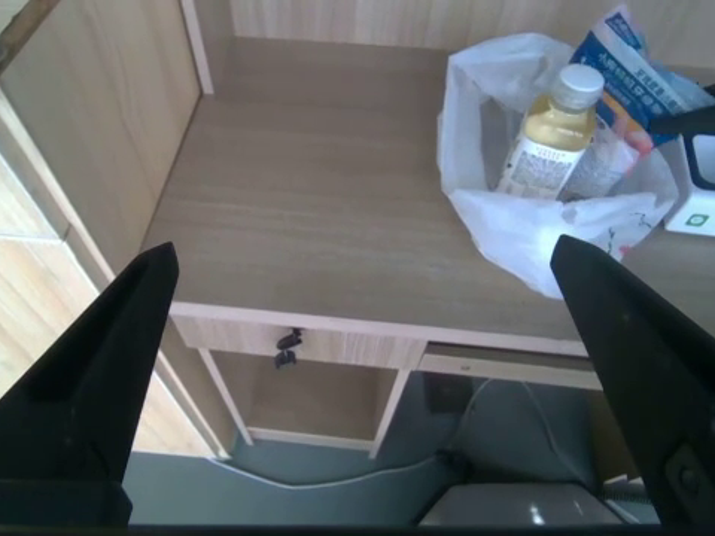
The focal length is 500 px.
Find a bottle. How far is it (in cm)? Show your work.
Pixel: (557, 131)
Edges: (523, 120), (586, 147)
Size in pixels = sqrt((586 - 523)^2 + (147 - 120)^2) = 69 px
Actual size ≈ 6.1 cm
Depth = focal length * actual size / size in pixels = 500 * 6.1 / 69 = 44.2 cm
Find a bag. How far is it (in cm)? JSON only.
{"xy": [504, 69], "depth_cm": 59.4}
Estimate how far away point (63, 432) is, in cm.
7.8
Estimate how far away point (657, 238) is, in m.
0.556
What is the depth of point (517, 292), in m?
0.510
